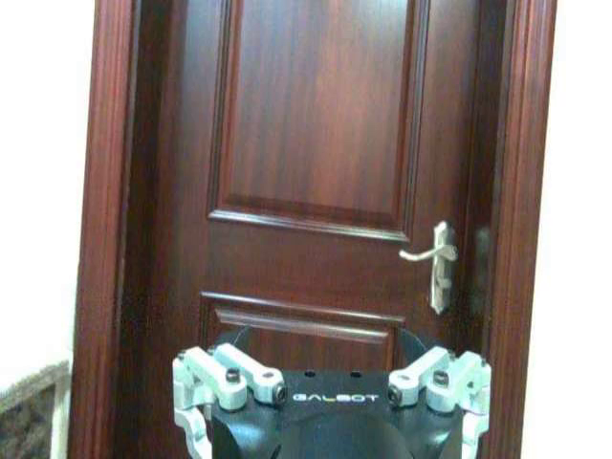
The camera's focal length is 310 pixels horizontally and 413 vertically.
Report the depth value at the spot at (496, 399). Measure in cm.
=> Its depth is about 55.1 cm.
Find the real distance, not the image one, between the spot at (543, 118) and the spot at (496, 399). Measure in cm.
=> Roughly 38.0 cm in a straight line.
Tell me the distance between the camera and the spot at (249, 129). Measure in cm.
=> The camera is 66.1 cm from the spot at (249, 129).
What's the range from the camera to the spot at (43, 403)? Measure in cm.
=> Looks like 53.2 cm.
